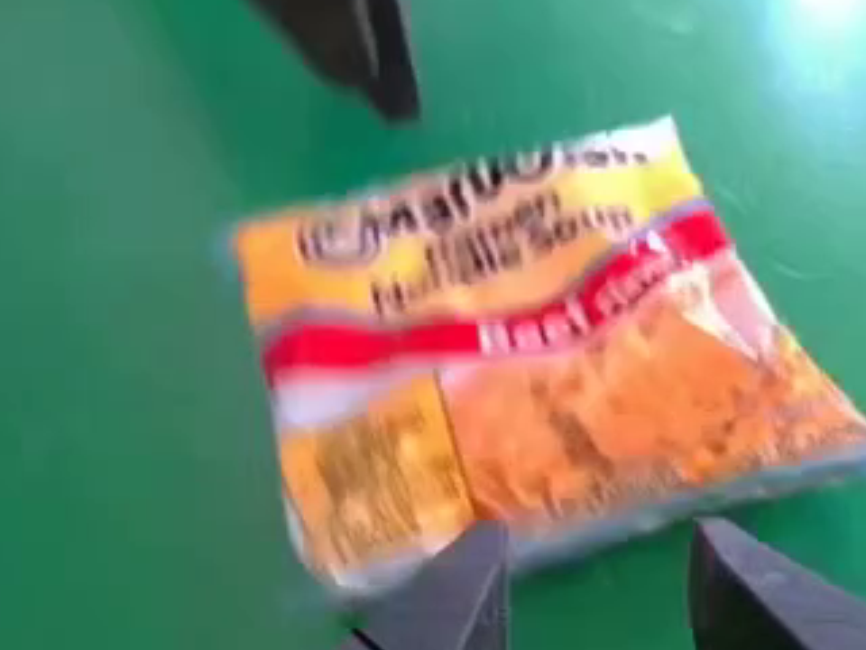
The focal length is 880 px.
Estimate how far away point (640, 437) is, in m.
0.193
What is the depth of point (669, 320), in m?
0.203
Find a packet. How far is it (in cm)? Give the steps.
Position in the image: (537, 369)
Edge pixels: (276, 423), (760, 294)
Size in the image = sqrt((760 - 276)^2 + (423 - 294)^2) = 501 px
True size: about 11.5 cm
Depth = focal length * true size / size in the image = 880 * 11.5 / 501 = 20.2 cm
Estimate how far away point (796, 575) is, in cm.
8.8
